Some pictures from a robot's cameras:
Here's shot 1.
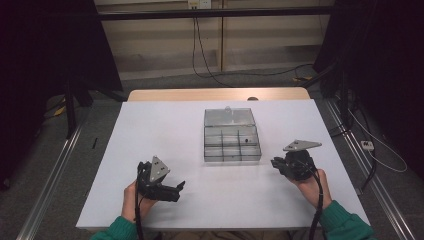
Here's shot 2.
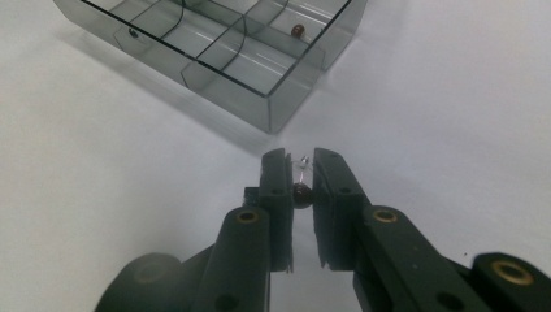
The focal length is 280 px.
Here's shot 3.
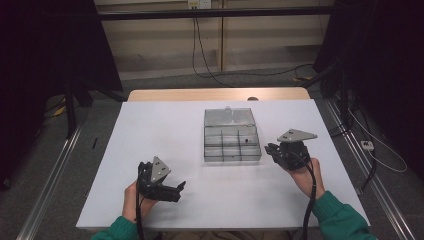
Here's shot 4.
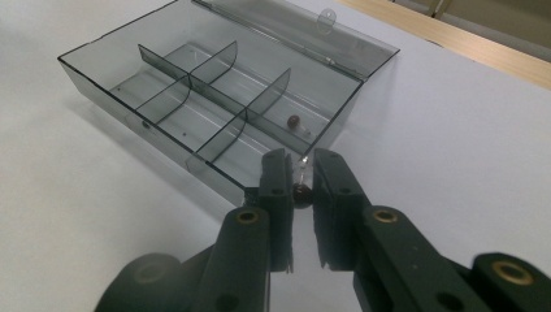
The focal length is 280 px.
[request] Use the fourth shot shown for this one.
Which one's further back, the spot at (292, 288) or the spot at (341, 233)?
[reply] the spot at (292, 288)
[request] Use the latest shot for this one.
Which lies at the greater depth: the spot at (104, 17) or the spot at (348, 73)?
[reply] the spot at (104, 17)
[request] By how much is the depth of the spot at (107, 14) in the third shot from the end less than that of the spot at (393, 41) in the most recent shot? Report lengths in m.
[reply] 0.16 m
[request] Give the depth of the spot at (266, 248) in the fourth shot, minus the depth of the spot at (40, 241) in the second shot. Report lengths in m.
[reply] -0.09 m
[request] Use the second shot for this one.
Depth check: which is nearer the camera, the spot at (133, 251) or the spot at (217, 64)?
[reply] the spot at (133, 251)
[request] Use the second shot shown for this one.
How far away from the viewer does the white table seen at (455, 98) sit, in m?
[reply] 0.19 m
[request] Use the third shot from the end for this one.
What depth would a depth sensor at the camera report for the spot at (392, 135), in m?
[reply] 0.17 m
